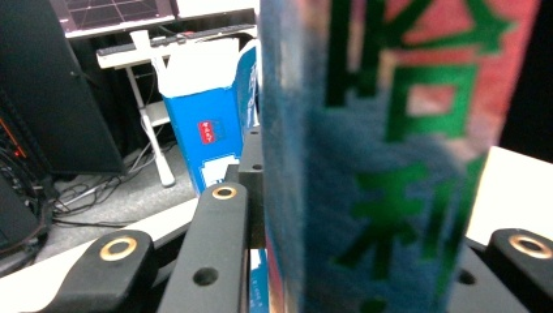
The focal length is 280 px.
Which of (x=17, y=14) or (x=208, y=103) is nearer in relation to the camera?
(x=208, y=103)

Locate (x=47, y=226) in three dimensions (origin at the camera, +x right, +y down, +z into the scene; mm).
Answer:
(-1108, 336, 1359)

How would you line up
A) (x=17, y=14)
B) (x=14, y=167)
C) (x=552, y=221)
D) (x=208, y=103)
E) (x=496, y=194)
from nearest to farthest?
(x=208, y=103), (x=552, y=221), (x=496, y=194), (x=17, y=14), (x=14, y=167)

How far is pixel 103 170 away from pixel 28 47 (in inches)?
26.76

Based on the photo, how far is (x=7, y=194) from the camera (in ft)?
3.890

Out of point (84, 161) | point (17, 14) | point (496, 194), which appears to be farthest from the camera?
point (84, 161)

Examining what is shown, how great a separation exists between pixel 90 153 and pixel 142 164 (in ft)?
1.217

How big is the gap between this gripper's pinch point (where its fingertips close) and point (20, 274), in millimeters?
450

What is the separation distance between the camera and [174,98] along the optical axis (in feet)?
0.422

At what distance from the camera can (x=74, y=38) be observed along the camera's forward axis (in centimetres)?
139.1

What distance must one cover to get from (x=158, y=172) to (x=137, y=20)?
90.0 centimetres

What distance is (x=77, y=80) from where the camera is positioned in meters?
1.314

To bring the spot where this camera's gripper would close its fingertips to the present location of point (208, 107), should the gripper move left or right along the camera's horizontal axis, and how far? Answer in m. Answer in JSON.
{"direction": "left", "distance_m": 0.042}

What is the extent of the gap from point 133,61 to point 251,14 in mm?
1024

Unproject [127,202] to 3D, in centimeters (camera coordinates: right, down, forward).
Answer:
(-82.7, 25.4, 156.1)

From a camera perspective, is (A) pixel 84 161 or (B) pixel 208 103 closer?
(B) pixel 208 103

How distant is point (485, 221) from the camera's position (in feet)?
1.159

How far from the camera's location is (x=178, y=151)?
204.2 centimetres

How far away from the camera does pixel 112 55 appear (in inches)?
53.15

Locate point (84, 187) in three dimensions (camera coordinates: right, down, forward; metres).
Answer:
(-1.192, 0.188, 1.742)

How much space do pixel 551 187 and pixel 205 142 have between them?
493mm

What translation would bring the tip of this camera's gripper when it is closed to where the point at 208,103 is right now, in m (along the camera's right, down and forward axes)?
(-0.042, -0.027, 0.022)

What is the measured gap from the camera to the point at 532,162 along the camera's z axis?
44.6 centimetres

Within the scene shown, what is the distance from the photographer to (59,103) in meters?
1.409

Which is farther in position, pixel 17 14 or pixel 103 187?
pixel 103 187

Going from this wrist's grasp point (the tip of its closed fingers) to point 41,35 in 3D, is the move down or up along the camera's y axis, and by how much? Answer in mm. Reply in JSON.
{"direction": "up", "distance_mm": 530}

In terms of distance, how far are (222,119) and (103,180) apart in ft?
6.383
